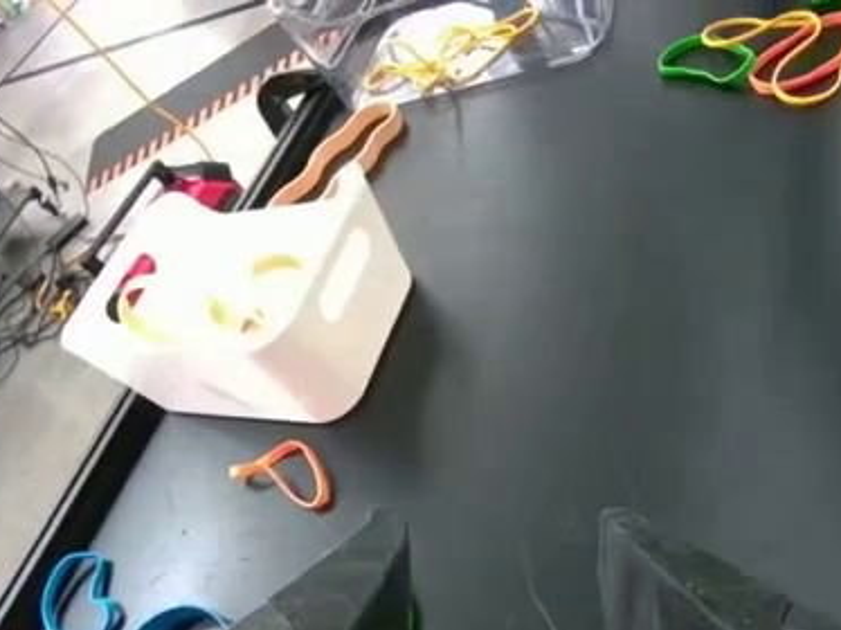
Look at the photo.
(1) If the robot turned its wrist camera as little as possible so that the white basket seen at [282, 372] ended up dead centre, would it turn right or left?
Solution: left
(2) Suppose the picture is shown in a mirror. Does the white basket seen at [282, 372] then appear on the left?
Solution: no
